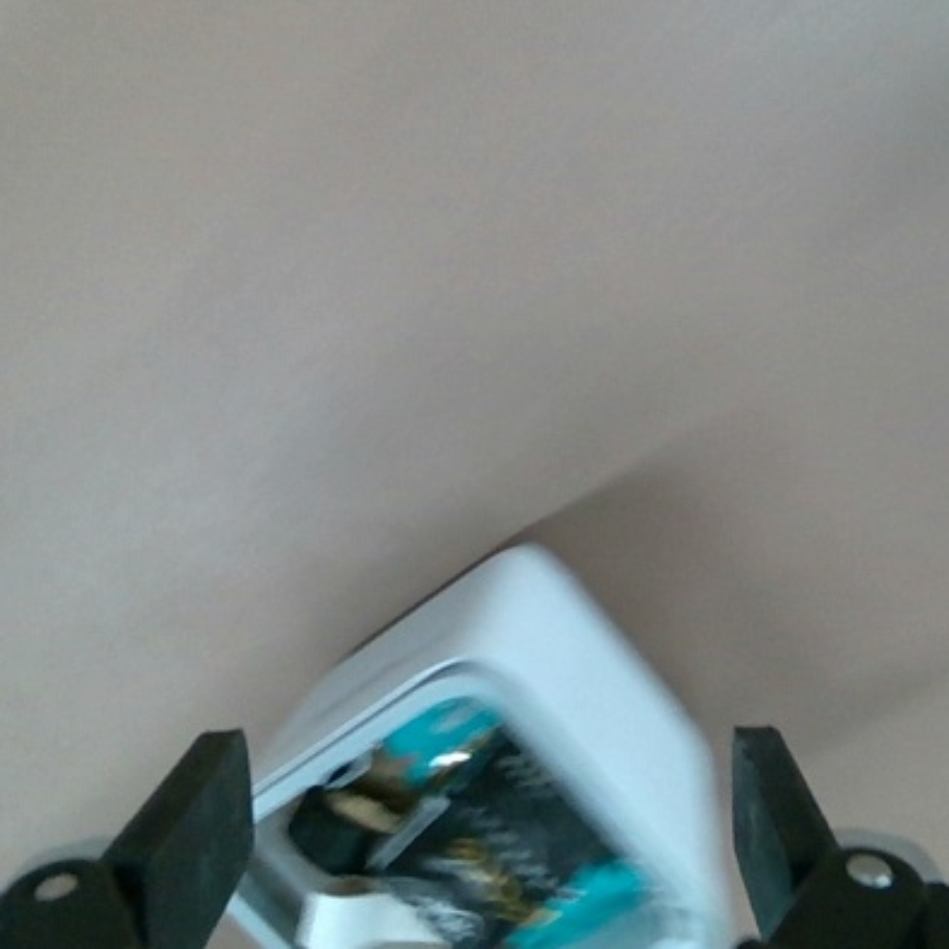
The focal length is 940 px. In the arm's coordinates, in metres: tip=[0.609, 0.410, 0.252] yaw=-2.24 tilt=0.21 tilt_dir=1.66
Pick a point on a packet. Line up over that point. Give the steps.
Packet: at (502, 846)
Spot straight below the gripper: (610, 406)
Gap right in the image ≈ -0.030 m
Gap up in the image ≈ -0.145 m
Image right, in the arm's axes = (cos(yaw), sin(yaw)) = (cos(-2.24), sin(-2.24)) = (-0.620, -0.784)
Image up, in the arm's axes = (-sin(yaw), cos(yaw)) = (0.784, -0.620)
Move = gap right × image right + gap up × image up = -0.030 × (-0.620, -0.784) + (-0.145) × (0.784, -0.620) = (-0.095, 0.113) m
Target = tip + move = (0.609, 0.410) + (-0.095, 0.113) = (0.514, 0.523) m
Length of the move = √((-0.095)² + 0.113²) = 0.148 m
Lined up to begin with (within 0.02 m)? 0.148 ≥ 0.02, so no
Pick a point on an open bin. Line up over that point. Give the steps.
Open bin: at (608, 663)
Spot straight below the gripper: (610, 406)
Gap right in the image ≈ 0.003 m
Gap up in the image ≈ -0.100 m
Image right, in the arm's axes = (cos(yaw), sin(yaw)) = (cos(-2.24), sin(-2.24)) = (-0.620, -0.784)
Image up, in the arm's axes = (-sin(yaw), cos(yaw)) = (0.784, -0.620)
Move = gap right × image right + gap up × image up = 0.003 × (-0.620, -0.784) + (-0.100) × (0.784, -0.620) = (-0.080, 0.060) m
Target = tip + move = (0.609, 0.410) + (-0.080, 0.060) = (0.529, 0.470) m
Length of the move = √((-0.080)² + 0.060²) = 0.100 m
Lined up to begin with (within 0.02 m)? 0.100 ≥ 0.02, so no
